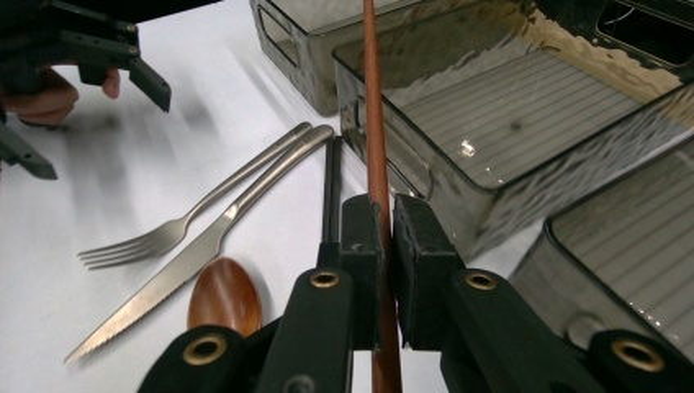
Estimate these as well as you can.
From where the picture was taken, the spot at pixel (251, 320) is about 19.5 cm away.
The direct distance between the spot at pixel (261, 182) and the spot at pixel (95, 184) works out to 14.1 cm.
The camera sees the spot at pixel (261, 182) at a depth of 26.8 cm.
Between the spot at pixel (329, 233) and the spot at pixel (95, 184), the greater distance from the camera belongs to the spot at pixel (95, 184).
